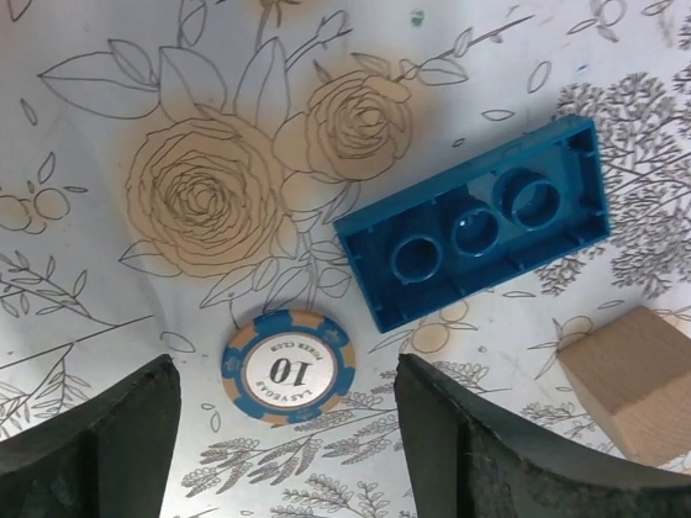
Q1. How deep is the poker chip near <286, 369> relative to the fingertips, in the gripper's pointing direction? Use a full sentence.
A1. Along the gripper's pointing direction, the poker chip near <286, 369> lies ahead of the fingertips by 0.6 centimeters.

